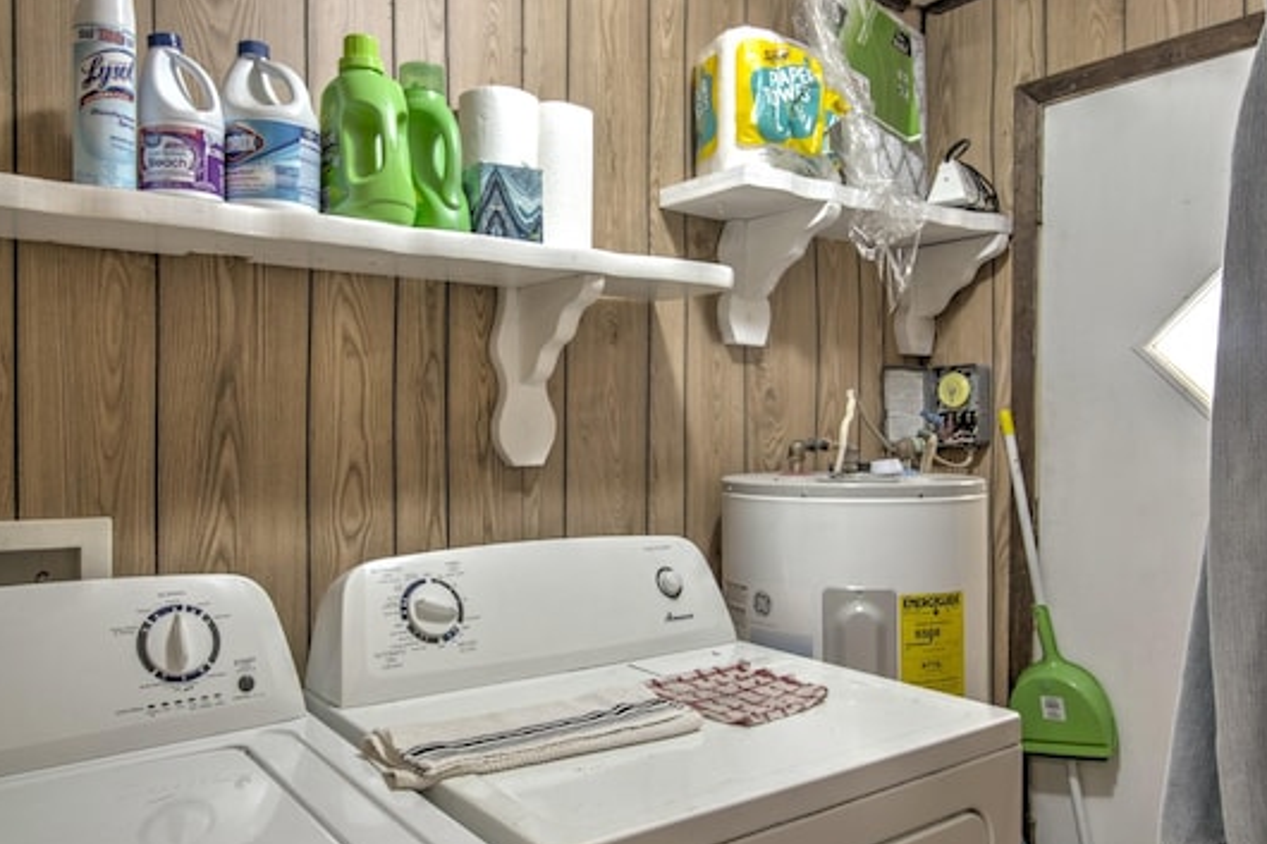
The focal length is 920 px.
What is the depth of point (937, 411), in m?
2.277
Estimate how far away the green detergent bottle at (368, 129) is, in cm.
129.6
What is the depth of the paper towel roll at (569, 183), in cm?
152.0
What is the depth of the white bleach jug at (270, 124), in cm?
121.9
